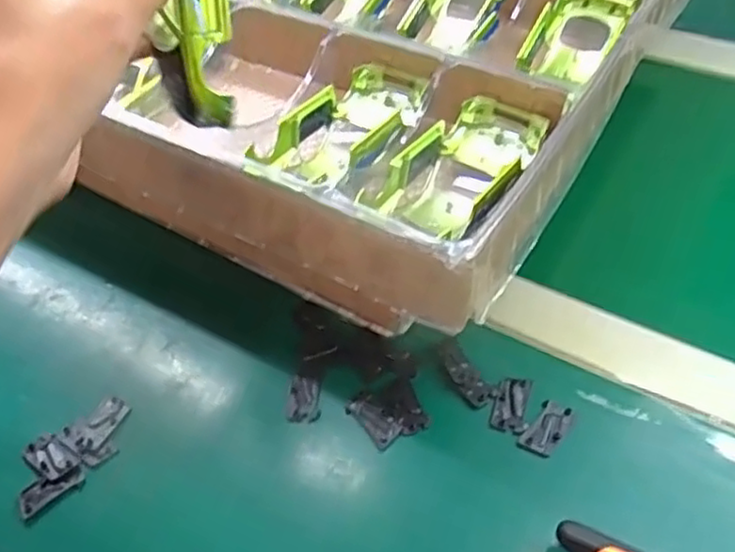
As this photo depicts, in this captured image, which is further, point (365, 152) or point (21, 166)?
point (365, 152)

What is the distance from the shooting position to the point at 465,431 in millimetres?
366

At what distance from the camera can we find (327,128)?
0.428 meters

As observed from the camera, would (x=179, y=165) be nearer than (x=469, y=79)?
Yes

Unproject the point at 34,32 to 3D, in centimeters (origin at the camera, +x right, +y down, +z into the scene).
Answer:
(-11.8, -8.7, 23.8)

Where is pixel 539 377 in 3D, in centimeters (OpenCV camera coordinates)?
(9.5, 5.6, 38.6)

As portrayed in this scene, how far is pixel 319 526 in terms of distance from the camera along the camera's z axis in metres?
0.333

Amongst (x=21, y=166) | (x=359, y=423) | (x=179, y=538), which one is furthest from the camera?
(x=359, y=423)

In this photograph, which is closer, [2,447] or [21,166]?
[21,166]

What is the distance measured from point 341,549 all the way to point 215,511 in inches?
2.63

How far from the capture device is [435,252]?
31.6cm

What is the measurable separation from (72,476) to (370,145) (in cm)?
23.9

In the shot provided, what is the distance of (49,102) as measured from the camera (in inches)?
9.26

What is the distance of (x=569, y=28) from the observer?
0.491 m

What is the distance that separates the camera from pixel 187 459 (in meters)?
0.357

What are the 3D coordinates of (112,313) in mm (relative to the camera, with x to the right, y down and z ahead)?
(-162, 24, 427)

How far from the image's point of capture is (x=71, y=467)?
1.156 feet

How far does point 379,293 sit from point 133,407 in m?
0.154

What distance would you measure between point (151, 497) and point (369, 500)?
0.112 m

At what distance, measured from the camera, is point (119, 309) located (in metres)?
0.428

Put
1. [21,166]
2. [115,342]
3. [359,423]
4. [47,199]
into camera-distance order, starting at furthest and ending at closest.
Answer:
[115,342] → [359,423] → [47,199] → [21,166]

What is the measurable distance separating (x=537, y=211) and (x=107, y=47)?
0.232m

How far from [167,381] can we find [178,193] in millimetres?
108
